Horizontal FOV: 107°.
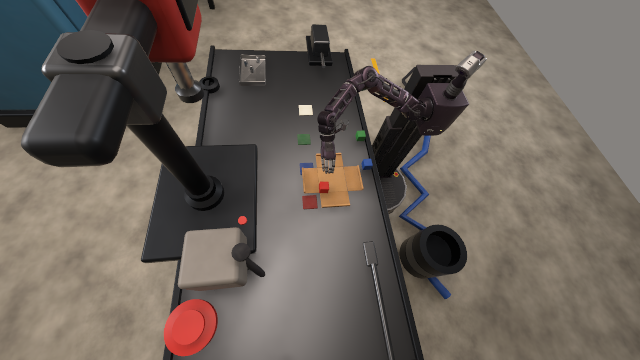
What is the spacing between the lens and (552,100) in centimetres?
325.6

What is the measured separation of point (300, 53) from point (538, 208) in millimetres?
2778

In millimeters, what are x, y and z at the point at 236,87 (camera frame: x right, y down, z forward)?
(-573, -635, 1636)

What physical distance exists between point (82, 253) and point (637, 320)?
181.10 inches

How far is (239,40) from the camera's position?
3.176 metres

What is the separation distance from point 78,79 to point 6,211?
254.5 cm

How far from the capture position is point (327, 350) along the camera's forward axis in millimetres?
1010

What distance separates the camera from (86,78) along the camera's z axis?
1.614 ft

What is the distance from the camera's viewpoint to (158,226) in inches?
44.19

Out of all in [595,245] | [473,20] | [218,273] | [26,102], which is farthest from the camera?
[473,20]

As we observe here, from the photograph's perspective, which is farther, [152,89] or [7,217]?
[7,217]

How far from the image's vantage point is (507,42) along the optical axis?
3801 mm

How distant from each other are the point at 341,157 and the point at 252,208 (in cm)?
60.0

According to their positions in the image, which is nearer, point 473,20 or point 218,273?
point 218,273

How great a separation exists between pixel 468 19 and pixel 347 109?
3965 millimetres

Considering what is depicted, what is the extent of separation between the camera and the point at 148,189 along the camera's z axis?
2.131 m

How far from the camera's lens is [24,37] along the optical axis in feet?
5.278

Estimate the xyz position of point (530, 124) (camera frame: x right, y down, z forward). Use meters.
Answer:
(2.648, -0.698, 2.999)

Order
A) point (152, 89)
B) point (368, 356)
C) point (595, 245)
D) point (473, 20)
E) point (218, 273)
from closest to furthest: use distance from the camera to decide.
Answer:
point (152, 89)
point (218, 273)
point (368, 356)
point (595, 245)
point (473, 20)

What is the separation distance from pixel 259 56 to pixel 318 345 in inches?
72.32

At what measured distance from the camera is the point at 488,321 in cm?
191.6

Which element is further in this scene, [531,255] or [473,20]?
[473,20]

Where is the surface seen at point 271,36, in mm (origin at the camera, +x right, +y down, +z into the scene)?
(-667, -1975, 3281)
